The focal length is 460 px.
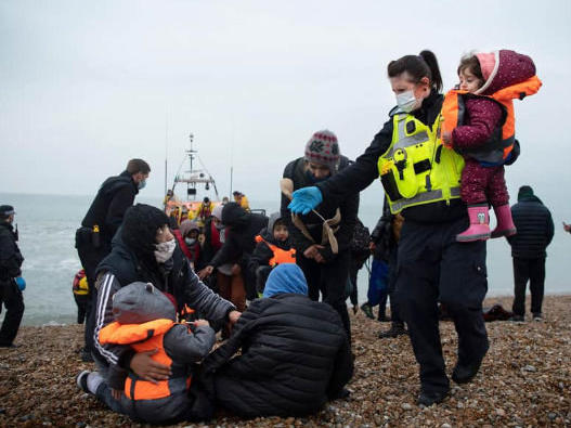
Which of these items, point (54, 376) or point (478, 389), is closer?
point (478, 389)

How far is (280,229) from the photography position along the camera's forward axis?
217 inches

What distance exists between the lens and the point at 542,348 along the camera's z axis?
13.7 ft

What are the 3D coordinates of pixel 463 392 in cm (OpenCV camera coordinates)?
(120, 121, 312)

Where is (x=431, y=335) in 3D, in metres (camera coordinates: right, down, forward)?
(0.97, 0.81, 3.07)

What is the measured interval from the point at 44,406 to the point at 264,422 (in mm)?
1600

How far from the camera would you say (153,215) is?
3.03 m

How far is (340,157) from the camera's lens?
4199mm

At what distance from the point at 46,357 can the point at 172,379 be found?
3.21m

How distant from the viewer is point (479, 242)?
289 centimetres

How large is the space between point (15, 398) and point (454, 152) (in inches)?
140

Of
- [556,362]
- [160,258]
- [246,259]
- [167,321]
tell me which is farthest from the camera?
[246,259]

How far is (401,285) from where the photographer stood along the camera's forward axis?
10.3 ft

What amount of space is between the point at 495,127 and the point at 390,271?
3.57 m

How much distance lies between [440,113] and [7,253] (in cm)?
650

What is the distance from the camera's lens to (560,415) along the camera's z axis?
2735mm

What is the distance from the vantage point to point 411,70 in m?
3.07

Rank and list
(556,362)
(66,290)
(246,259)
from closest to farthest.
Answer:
(556,362), (246,259), (66,290)

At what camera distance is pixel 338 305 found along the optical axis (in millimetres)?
4078

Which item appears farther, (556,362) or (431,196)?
(556,362)

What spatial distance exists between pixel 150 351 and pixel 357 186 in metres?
1.74

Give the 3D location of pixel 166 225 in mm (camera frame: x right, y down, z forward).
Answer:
(-790, 79, 3091)

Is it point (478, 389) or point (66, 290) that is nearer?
point (478, 389)
